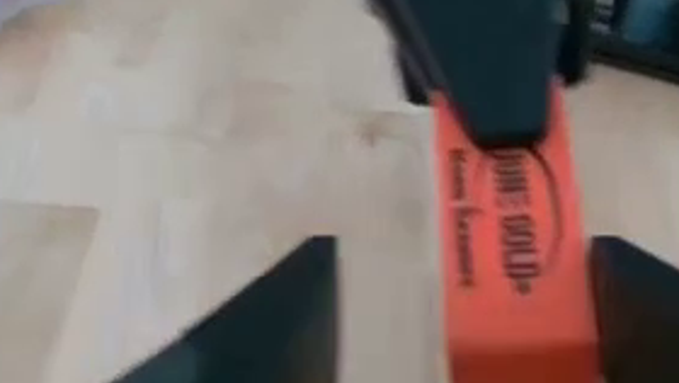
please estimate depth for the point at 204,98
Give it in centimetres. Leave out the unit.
39.1
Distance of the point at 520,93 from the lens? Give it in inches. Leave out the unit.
4.5
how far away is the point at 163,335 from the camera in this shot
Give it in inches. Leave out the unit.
12.0
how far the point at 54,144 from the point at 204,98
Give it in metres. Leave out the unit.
0.073
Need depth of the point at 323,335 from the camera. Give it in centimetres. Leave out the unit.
9.4
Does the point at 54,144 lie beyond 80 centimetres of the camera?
No.
